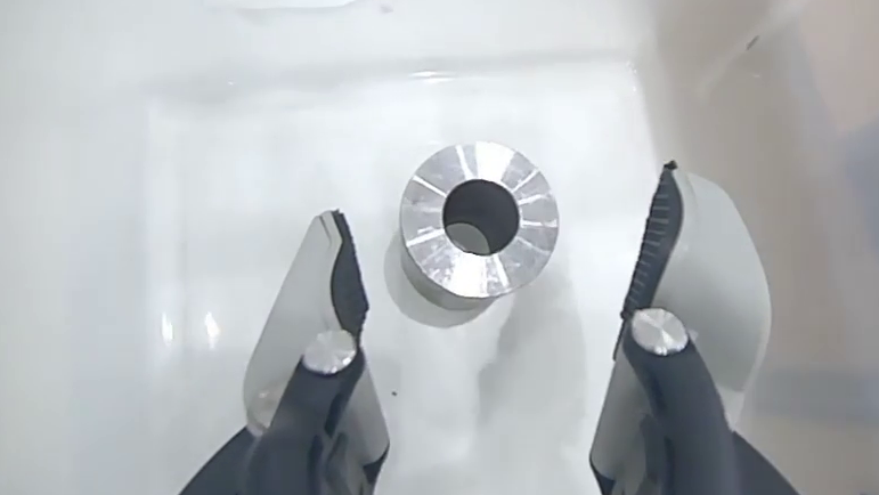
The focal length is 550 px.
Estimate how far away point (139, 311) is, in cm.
15.4
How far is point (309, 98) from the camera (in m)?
0.177
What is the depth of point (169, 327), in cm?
15.6
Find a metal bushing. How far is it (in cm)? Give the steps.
Pixel: (477, 210)
Opposite edges: (401, 234), (558, 213)
Span in pixels = sqrt((558 - 401)^2 + (234 - 213)^2) = 158 px
Physical span ≈ 3.7 cm
Distance from the camera = focal length * physical span / span in pixels = 550 * 3.7 / 158 = 12.9 cm
